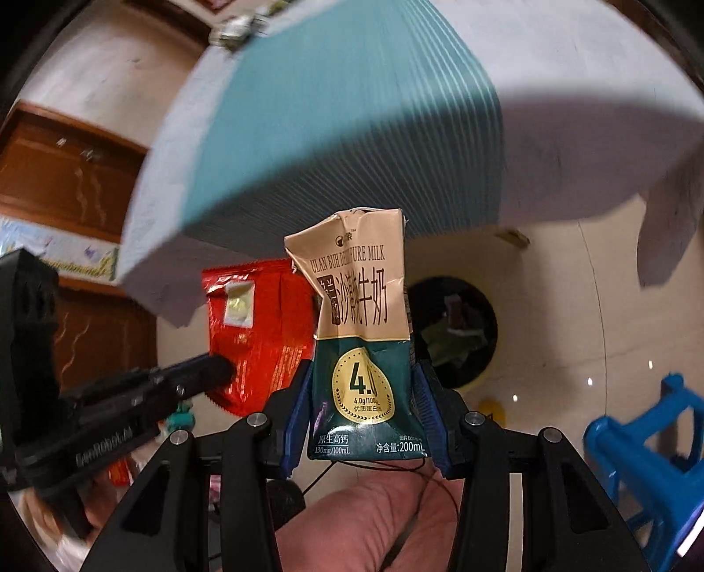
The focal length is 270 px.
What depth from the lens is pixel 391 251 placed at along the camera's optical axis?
95 mm

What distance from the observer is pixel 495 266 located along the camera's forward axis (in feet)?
2.09

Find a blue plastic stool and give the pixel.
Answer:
(650, 445)

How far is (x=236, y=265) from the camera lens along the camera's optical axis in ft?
0.48

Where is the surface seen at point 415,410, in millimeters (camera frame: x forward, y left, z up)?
(93, -19, -40)

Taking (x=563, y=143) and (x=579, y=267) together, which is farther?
(x=579, y=267)

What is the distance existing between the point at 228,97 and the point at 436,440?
0.29 meters

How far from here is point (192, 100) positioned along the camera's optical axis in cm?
24.3

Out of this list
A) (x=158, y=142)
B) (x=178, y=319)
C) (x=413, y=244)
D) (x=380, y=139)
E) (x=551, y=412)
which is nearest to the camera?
(x=380, y=139)

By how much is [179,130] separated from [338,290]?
1.076ft

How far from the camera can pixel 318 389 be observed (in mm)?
97

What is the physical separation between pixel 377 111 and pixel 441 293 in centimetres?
49.7

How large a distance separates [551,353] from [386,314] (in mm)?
653

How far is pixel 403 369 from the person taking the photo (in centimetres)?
9.4

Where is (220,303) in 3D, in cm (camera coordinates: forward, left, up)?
(14.8, 8.6, -0.1)

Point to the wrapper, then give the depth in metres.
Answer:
[260,334], 0.146 metres

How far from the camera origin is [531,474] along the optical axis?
5.8 centimetres

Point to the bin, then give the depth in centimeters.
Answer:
(466,334), 55.0 centimeters

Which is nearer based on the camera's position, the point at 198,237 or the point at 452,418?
the point at 452,418

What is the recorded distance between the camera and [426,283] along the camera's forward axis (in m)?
0.52
